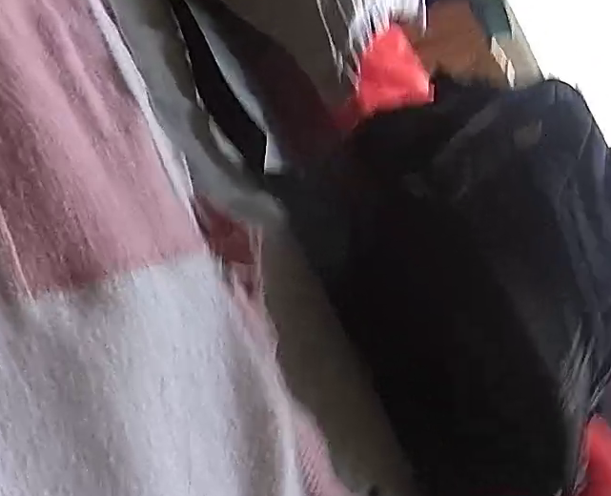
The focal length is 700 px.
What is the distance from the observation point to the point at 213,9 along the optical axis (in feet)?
2.00

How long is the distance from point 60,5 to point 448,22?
162.8 centimetres

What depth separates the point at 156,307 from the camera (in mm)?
210

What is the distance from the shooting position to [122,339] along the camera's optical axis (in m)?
0.19

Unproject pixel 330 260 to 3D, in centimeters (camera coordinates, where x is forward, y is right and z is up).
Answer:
(54.3, 1.9, -0.9)

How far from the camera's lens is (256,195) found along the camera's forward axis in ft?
1.59

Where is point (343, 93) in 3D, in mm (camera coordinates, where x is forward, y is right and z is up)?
(580, 34, 128)

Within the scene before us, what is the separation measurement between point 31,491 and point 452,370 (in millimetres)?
416

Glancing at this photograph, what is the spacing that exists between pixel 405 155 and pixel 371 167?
0.03 metres

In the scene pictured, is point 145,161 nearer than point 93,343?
No

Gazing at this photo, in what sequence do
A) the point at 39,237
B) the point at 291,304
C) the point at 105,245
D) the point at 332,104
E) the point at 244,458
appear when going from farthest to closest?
1. the point at 332,104
2. the point at 291,304
3. the point at 244,458
4. the point at 105,245
5. the point at 39,237

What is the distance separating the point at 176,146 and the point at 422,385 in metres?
0.28

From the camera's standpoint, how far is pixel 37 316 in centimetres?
16.1

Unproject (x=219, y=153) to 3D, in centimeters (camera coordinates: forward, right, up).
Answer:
(45.0, -5.3, 6.1)

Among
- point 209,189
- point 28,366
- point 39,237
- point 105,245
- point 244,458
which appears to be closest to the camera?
point 28,366

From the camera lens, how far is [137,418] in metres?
0.18

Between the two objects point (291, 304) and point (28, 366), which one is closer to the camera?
point (28, 366)

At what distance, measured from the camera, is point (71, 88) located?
0.23m

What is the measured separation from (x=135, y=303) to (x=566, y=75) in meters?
2.44

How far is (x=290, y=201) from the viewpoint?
0.56 meters

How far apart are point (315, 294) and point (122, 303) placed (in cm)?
33.2

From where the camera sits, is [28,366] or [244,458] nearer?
[28,366]

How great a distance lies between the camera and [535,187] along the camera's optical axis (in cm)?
53.2
